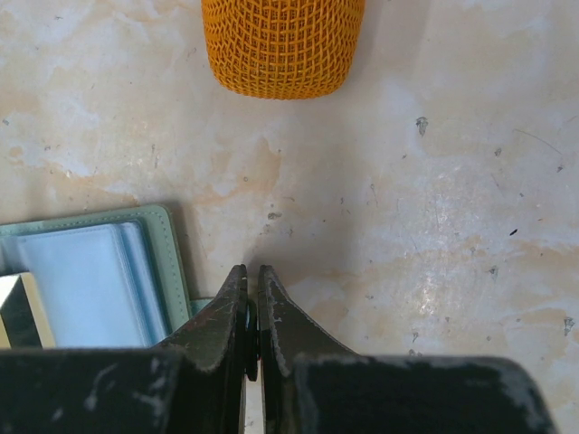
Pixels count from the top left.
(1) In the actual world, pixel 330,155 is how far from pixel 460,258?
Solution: 5.7 centimeters
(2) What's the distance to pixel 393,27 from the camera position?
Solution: 12.9 centimeters
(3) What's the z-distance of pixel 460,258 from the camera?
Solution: 13.9 centimeters
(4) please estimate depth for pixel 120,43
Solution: 14.4 centimeters
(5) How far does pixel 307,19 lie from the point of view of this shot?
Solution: 9.8 centimeters
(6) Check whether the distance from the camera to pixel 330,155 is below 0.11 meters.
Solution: no
